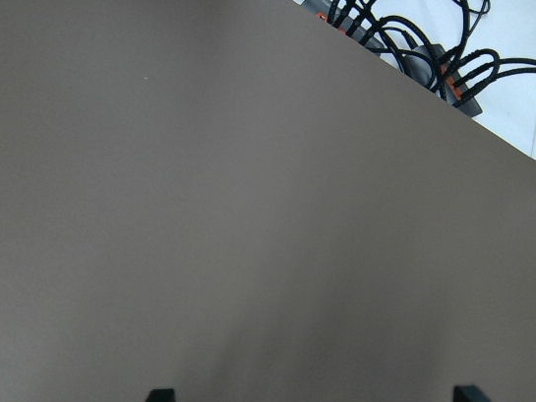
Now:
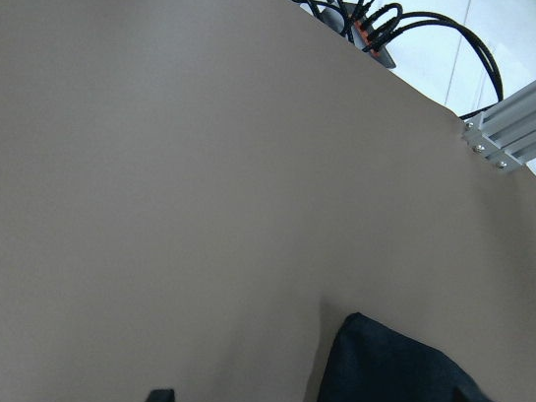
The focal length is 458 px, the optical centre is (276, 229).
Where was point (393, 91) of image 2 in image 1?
[494, 153]
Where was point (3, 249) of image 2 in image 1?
[94, 386]
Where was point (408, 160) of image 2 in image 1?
[513, 233]
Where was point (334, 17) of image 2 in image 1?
[419, 65]
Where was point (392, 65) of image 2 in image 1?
[478, 111]
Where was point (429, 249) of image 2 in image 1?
out of view
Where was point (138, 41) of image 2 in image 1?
[224, 121]
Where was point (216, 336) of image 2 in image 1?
out of view
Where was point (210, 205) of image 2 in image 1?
[309, 309]
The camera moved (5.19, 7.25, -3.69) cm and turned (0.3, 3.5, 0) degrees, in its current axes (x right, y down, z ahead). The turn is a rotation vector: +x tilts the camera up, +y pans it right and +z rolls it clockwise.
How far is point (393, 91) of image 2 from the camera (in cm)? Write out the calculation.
In image 1: (494, 153)
Lens distortion: small
With the camera's turn undone = (494, 153) rotated by (-0.3, -3.5, 0) degrees = (460, 157)
Shift in x = 460 - 393 = 67 px
Pixels from centre = 460 - 276 = 184 px
Depth = (focal length * move right - pixels from centre * move ahead) / shift = (458 * 5.19 - 184 * (-3.69)) / 67 = (2377.02 - (-678.96)) / 67 = 3055.98 / 67 = 45.6 cm
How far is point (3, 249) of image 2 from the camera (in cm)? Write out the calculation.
In image 1: (94, 386)
Lens distortion: small
With the camera's turn undone = (94, 386) rotated by (-0.3, -3.5, 0) degrees = (60, 393)
Shift in y = 393 - 249 = 144 px
Pixels from centre = 393 - 229 = 164 px
Depth = (focal length * move down - pixels from centre * move ahead) / shift = (458 * 7.25 - 164 * (-3.69)) / 144 = (3320.5 - (-605.16)) / 144 = 3925.66 / 144 = 27.3 cm
